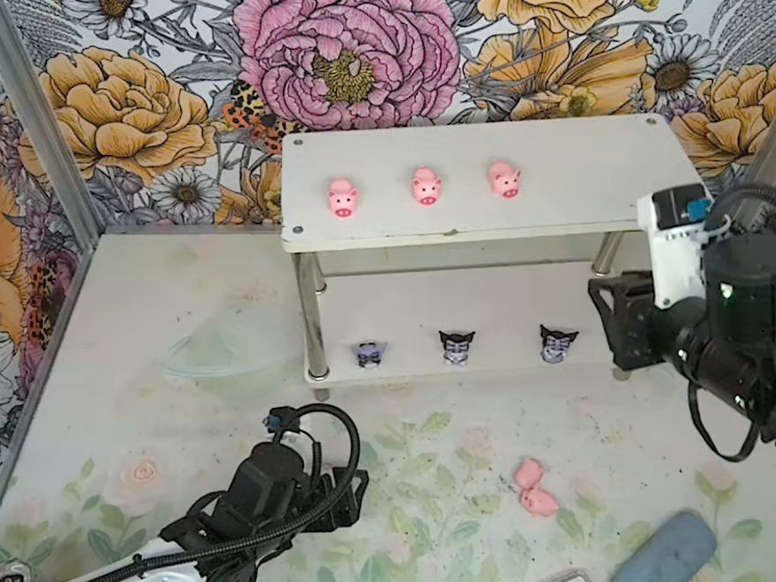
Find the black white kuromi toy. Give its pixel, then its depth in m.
(456, 346), 0.939 m
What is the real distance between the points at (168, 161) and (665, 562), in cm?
95.8
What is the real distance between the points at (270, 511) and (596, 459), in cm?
50.1
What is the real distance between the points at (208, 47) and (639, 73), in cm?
65.5
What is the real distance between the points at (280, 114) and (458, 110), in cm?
28.5
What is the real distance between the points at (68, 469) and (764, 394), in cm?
86.0
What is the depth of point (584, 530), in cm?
88.6
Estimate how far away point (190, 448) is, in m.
0.953
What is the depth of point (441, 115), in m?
1.089
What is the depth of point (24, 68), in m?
0.986
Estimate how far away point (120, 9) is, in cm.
94.6
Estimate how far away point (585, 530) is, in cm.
88.5
